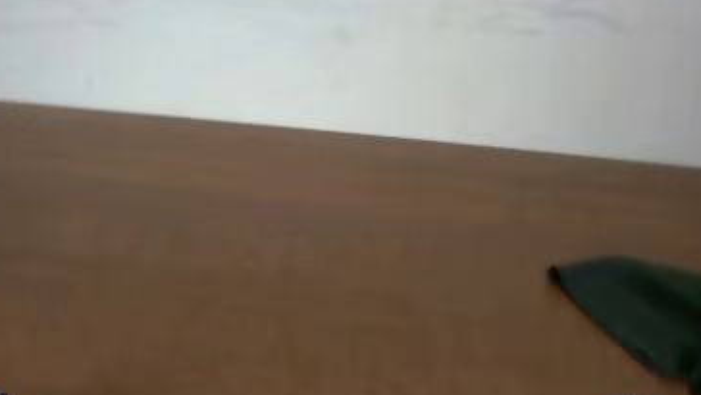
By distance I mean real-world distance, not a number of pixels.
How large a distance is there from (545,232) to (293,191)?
0.653ft

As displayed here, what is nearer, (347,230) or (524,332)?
(524,332)

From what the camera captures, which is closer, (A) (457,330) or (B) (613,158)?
(A) (457,330)

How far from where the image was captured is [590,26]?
1.863 ft

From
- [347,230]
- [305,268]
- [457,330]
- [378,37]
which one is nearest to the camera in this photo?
[457,330]

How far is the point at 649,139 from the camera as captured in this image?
0.61m

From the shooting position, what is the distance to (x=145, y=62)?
0.63 meters

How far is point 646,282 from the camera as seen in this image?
41.1 cm

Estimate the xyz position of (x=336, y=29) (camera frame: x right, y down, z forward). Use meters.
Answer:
(-0.015, -0.159, 0.594)

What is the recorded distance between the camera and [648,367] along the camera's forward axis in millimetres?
357

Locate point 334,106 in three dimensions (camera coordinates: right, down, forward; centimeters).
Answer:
(-1.8, -9.1, 63.0)

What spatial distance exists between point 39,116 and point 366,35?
1.125 feet

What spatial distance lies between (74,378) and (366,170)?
313mm

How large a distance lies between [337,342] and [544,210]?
23.9cm

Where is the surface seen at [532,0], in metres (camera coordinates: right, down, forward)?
(0.160, -0.174, 0.564)

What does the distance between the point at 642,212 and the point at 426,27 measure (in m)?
0.25

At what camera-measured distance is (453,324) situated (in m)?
0.38

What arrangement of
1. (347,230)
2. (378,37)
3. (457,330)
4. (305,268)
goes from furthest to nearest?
1. (378,37)
2. (347,230)
3. (305,268)
4. (457,330)

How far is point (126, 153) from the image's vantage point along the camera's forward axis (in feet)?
1.84

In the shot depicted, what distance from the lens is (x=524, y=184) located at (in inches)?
21.88

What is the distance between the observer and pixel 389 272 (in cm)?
42.1

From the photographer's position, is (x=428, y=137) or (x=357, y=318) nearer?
(x=357, y=318)

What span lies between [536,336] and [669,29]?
34.0cm
